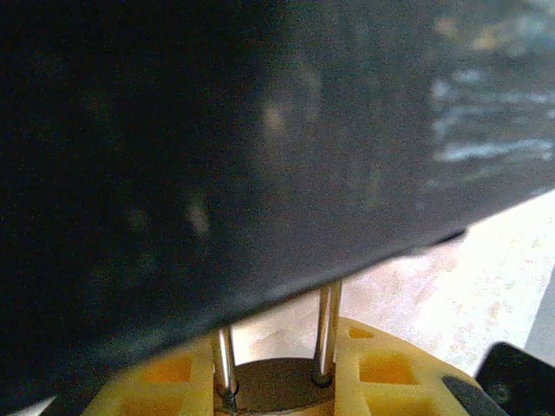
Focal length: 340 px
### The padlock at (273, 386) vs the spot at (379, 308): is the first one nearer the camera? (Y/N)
Y

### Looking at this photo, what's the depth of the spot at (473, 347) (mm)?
about 307 millimeters

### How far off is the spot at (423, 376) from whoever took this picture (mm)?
about 65 millimeters

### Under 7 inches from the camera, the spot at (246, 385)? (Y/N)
Y

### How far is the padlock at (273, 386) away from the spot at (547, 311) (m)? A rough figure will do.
about 0.56 meters

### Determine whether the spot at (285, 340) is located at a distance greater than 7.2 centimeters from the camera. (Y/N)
Y

